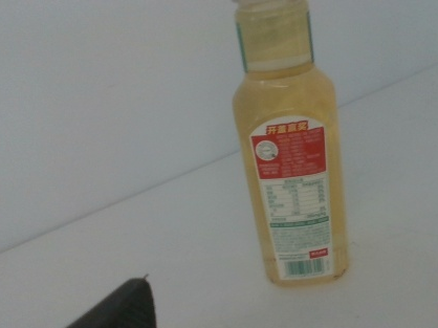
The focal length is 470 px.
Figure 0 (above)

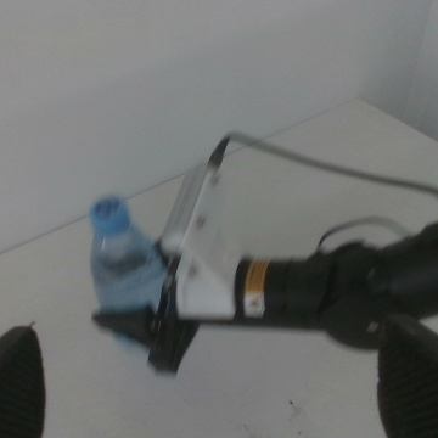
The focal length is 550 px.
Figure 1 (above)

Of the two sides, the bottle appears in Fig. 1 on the left.
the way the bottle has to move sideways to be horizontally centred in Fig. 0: left.
